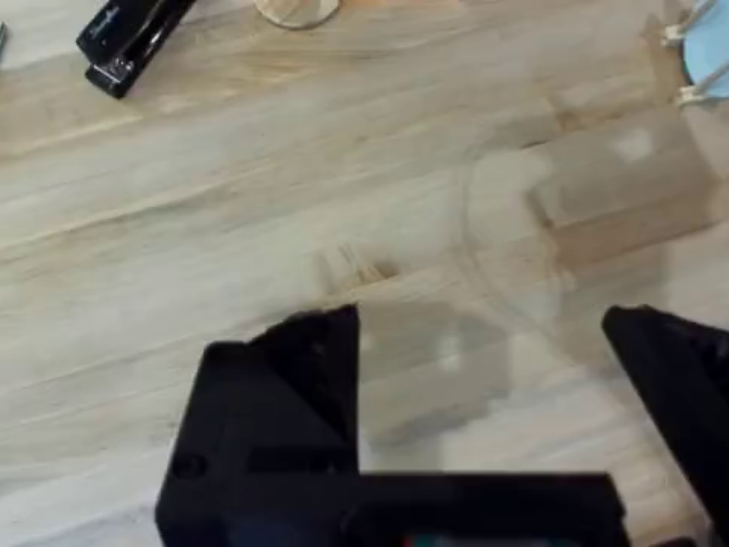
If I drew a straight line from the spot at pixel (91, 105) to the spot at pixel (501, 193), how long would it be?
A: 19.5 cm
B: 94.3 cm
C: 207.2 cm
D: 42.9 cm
D
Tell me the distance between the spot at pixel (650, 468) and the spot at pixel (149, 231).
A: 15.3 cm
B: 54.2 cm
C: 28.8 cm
B
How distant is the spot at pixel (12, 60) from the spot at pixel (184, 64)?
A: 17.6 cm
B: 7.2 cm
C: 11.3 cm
A
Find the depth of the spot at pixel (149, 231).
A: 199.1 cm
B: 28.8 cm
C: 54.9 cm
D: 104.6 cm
C
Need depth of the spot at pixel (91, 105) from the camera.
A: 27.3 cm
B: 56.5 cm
B
